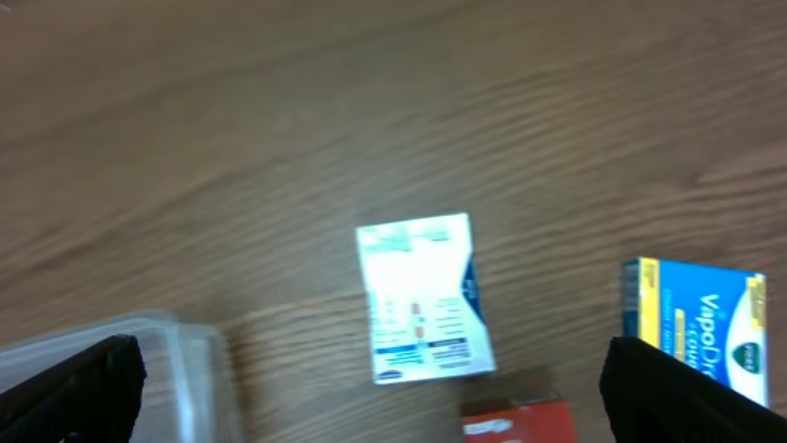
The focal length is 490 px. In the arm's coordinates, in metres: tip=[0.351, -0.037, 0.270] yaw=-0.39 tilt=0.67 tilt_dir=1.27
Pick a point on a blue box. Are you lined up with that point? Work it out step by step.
Blue box: pixel (693, 306)
Where the gripper would land if it went straight down: (391, 323)
Error right in the picture: about 0.204 m
Error up in the picture: about 0.012 m
Picture right, in the arm's axes = (cos(yaw), sin(yaw)) = (cos(-0.39), sin(-0.39)) = (0.925, -0.380)
Picture up, in the arm's axes = (-sin(yaw), cos(yaw)) = (0.380, 0.925)
Move = error right * picture right + error up * picture up = 0.204 * (0.925, -0.380) + 0.012 * (0.380, 0.925) = (0.193, -0.066) m
Target = tip + move = (0.351, -0.037) + (0.193, -0.066) = (0.544, -0.103) m
Length of the move = sqrt(0.193^2 + (-0.066)^2) = 0.204 m
Lined up (within 0.02 m)? 0.204 >= 0.02, so no
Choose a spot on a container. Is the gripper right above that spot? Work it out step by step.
Container: pixel (187, 419)
Where the gripper would land if it went straight down: (391, 323)
Error right in the picture: about -0.115 m
Error up in the picture: about -0.053 m
Picture right, in the arm's axes = (cos(yaw), sin(yaw)) = (cos(-0.39), sin(-0.39)) = (0.925, -0.380)
Picture up, in the arm's axes = (-sin(yaw), cos(yaw)) = (0.380, 0.925)
Move = error right * picture right + error up * picture up = -0.115 * (0.925, -0.380) + (-0.053) * (0.380, 0.925) = (-0.127, -0.005) m
Target = tip + move = (0.351, -0.037) + (-0.127, -0.005) = (0.224, -0.042) m
Length of the move = sqrt((-0.127)^2 + (-0.005)^2) = 0.127 m
Lined up (within 0.02 m)? 0.127 >= 0.02, so no
